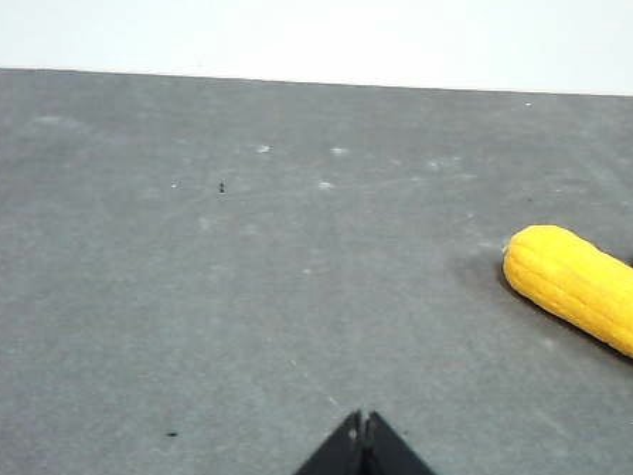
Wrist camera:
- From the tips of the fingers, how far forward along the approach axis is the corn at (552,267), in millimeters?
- 225 mm.
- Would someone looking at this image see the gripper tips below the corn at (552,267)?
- Yes.
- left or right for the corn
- Right.
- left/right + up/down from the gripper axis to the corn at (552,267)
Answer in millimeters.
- 105 mm right, 34 mm down.
